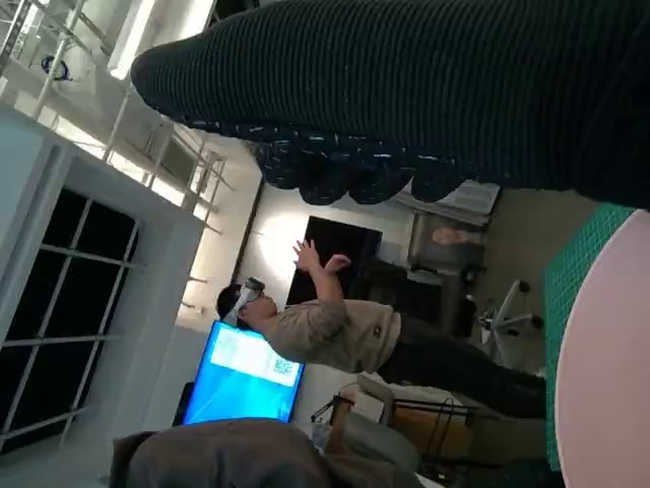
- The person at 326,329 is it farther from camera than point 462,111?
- Yes
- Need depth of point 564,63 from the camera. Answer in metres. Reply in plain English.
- From the lens, point 564,63 is about 0.06 m away.
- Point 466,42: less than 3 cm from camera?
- No
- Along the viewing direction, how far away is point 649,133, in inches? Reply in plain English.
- The distance between the lens and point 649,133 is 2 in.
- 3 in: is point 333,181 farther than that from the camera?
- Yes
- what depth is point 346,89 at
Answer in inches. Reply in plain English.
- The z-distance from the camera to point 346,89 is 3 in.
